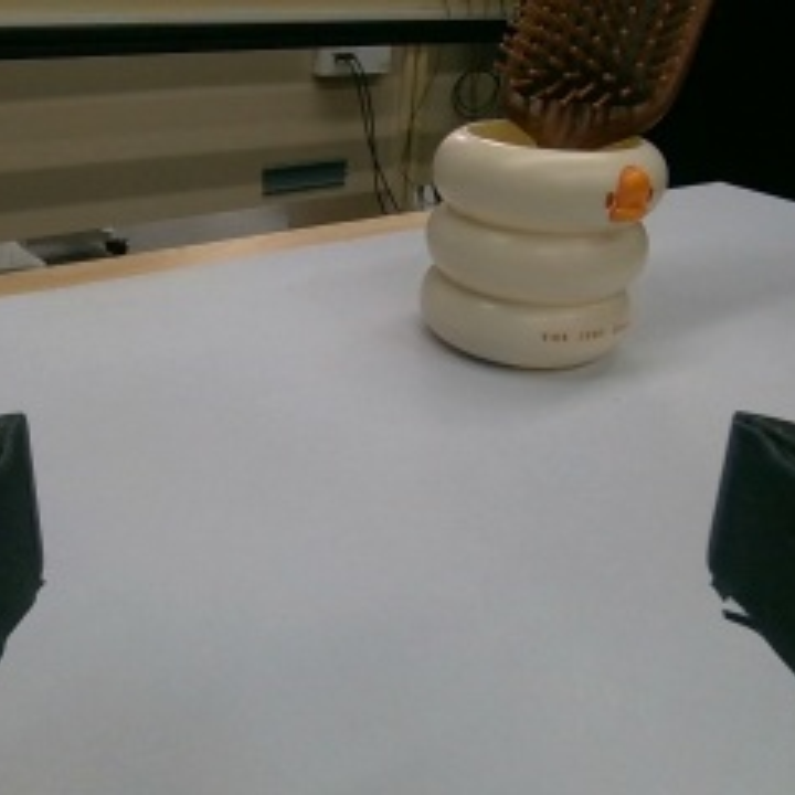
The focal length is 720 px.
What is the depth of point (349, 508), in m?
0.25
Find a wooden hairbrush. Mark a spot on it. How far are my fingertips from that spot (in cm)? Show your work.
Where the fingertips would meet: pixel (361, 438), depth ≈ 11.2 cm
Wooden hairbrush: pixel (594, 64), depth ≈ 31.8 cm
Ahead = object depth − fingertip depth = 31.8 − 11.2 = 20.6 cm
Right of the fingertips ≈ 12.4 cm
Down from the fingertips ≈ -15.4 cm
Total distance = √(ahead² + right² + down²) = √(20.6² + 12.4² + (-15.4)²) = 28.6 cm
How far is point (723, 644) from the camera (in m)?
0.20
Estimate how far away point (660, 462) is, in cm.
27.7
